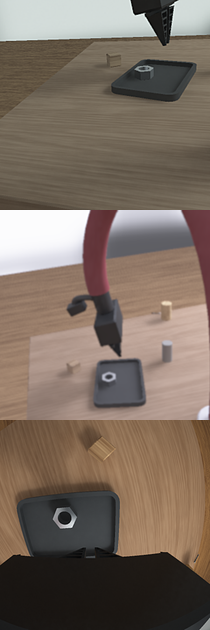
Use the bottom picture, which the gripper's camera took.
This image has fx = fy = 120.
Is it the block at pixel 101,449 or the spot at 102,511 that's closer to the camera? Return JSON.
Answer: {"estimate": "block at pixel 101,449"}
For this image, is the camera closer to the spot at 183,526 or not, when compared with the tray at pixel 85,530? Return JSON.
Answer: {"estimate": false}
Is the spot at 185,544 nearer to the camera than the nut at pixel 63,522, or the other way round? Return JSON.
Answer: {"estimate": "nut at pixel 63,522"}
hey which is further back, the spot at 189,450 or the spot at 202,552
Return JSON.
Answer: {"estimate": "spot at 202,552"}
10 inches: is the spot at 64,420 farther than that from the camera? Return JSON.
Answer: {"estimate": false}
